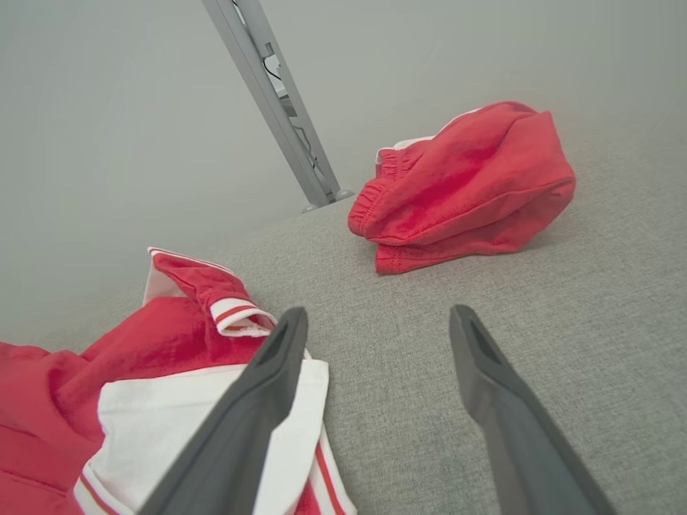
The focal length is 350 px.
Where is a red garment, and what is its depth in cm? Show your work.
Pixel: (471, 188)
Endpoints: (359, 234), (562, 154)
Size in the image = sqrt((562 - 359)**2 + (234 - 154)**2) = 218 px
True size ~ 12.8 cm
Depth = focal length * true size / size in the image = 350 * 12.8 / 218 = 20.6 cm
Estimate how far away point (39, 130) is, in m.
0.54
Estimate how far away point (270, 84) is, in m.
0.55
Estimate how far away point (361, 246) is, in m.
0.28
